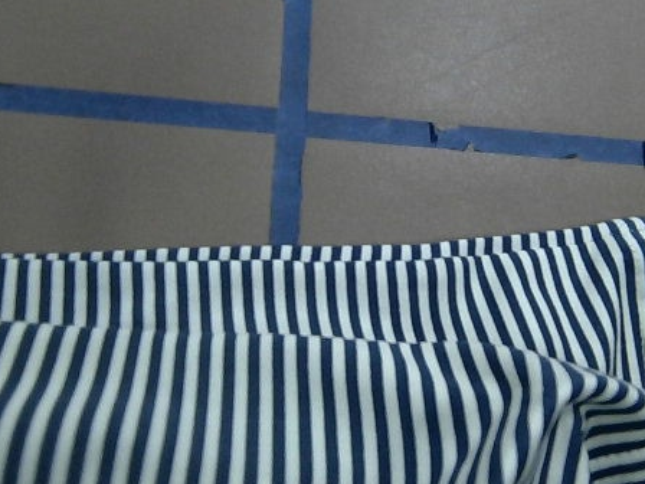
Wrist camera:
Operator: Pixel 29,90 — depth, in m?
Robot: 0.217 meters.
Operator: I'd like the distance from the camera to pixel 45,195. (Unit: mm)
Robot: 206 millimeters.
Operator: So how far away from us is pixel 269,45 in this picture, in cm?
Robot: 23.1 centimeters.
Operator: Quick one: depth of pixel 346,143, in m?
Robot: 0.220 meters.
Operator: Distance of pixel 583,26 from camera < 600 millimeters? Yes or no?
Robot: Yes.
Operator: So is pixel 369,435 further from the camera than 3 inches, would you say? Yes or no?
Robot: Yes.
